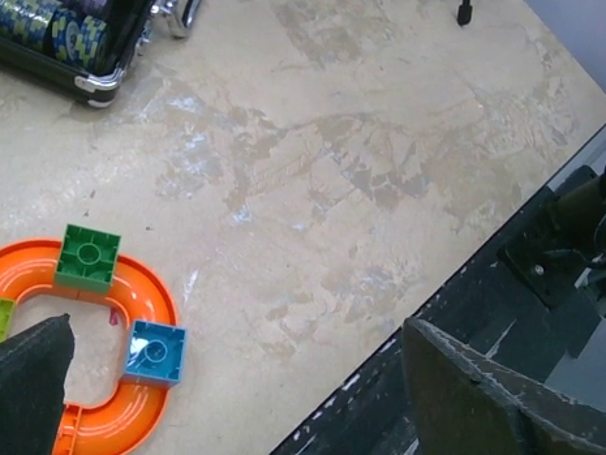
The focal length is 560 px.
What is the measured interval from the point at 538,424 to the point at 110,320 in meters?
0.303

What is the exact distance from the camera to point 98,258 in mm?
316

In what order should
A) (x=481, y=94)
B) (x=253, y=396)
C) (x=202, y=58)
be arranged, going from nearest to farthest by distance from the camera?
(x=253, y=396) → (x=202, y=58) → (x=481, y=94)

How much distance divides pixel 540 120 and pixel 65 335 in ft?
2.053

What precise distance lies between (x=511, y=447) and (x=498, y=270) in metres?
0.447

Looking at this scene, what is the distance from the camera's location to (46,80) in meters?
0.375

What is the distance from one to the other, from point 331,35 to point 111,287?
0.342m

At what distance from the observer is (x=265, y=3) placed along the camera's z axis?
53.0 centimetres

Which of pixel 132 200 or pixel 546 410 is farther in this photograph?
pixel 132 200

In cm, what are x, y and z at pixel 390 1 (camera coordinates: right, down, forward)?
(9.4, -24.6, 62.0)

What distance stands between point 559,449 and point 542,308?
0.473 metres

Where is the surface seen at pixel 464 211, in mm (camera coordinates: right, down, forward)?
(148, -14, 528)

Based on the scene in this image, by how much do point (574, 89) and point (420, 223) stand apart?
1.174 ft

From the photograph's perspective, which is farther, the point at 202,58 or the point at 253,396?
the point at 202,58

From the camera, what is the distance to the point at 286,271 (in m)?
0.415

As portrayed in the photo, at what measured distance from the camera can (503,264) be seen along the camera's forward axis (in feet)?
1.690

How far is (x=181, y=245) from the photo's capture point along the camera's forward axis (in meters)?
0.385

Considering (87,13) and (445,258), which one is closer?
(87,13)

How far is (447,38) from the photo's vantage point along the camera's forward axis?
638 millimetres

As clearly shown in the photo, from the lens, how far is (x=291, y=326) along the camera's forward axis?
39.8 centimetres

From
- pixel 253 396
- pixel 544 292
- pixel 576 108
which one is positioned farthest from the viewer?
pixel 576 108

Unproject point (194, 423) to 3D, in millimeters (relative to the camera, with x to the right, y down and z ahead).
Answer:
(-67, 120, 339)

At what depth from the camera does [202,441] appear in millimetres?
337
